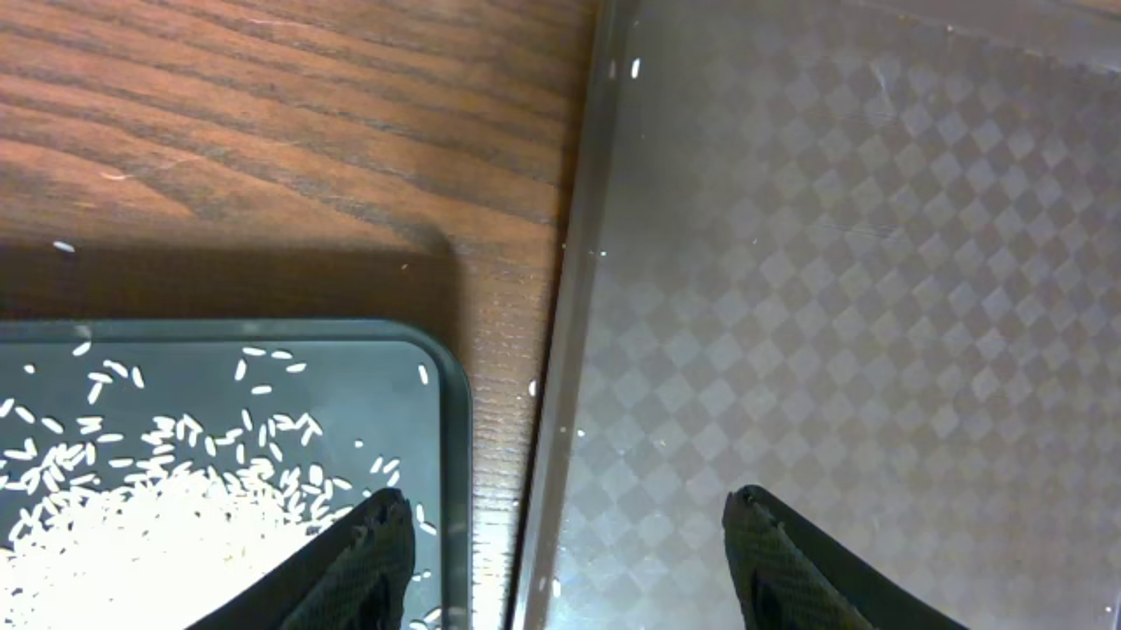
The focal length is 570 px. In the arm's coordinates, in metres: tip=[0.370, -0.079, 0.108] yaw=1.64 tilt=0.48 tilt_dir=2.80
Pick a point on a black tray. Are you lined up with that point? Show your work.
Black tray: at (359, 391)
Spot straight below the gripper: (497, 402)
Gap right in the picture ≈ -0.049 m
Gap up in the picture ≈ 0.005 m
Picture right, in the arm's axes = (cos(yaw), sin(yaw)) = (cos(1.64), sin(1.64)) = (-0.069, 0.998)
Picture up, in the arm's axes = (-sin(yaw), cos(yaw)) = (-0.998, -0.069)
Move = gap right * picture right + gap up * picture up = -0.049 * (-0.069, 0.998) + 0.005 * (-0.998, -0.069) = (-0.002, -0.049) m
Target = tip + move = (0.370, -0.079) + (-0.002, -0.049) = (0.368, -0.128) m
Distance to move = sqrt((-0.002)^2 + (-0.049)^2) = 0.049 m
Lined up (within 0.02 m)? 0.049 >= 0.02, so no
